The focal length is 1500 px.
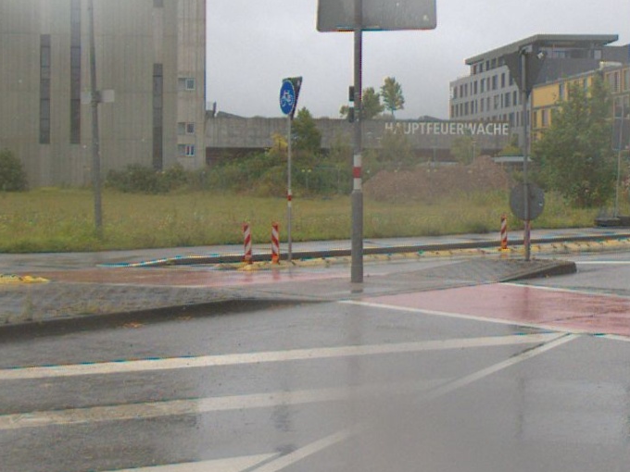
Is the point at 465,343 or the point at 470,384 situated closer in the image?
the point at 470,384

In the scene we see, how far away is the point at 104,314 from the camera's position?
15.1 meters

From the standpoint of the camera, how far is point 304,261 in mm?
31125

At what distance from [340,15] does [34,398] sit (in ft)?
36.5

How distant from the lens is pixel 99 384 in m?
11.6

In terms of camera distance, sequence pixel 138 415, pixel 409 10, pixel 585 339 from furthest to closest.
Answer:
pixel 409 10 → pixel 585 339 → pixel 138 415

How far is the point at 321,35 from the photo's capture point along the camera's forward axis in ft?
69.0

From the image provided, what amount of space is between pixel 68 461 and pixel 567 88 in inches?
2038

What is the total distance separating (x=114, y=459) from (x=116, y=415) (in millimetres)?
1592

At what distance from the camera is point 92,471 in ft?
26.8

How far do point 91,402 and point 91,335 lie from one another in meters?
3.92

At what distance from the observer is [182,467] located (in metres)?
8.20

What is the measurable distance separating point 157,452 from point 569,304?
426 inches

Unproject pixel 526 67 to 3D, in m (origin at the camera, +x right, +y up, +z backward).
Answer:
(3.41, 2.60, -23.86)

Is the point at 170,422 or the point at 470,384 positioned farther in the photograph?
the point at 470,384

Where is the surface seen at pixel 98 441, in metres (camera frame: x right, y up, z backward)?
(-1.27, -1.15, -8.95)

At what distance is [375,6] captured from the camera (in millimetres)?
20647

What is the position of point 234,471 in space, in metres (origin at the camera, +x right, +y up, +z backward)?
(-0.43, -1.21, -8.16)

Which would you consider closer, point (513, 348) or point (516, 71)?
point (513, 348)

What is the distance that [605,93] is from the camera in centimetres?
5812

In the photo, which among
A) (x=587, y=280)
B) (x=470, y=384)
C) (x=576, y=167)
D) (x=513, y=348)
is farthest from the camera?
(x=576, y=167)

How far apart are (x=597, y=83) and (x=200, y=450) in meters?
50.8

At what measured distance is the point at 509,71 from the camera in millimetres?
24123
